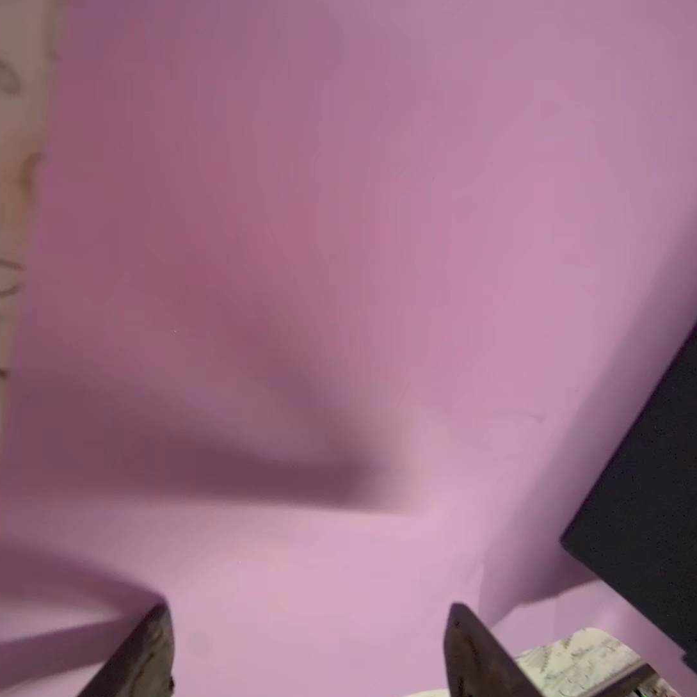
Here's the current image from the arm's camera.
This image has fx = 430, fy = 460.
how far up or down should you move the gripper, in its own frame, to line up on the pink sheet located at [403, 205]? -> You'd move 7.9 cm up.
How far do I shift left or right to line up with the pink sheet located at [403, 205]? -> 1.7 cm right, approximately.
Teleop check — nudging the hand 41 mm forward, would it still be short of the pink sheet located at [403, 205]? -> No.
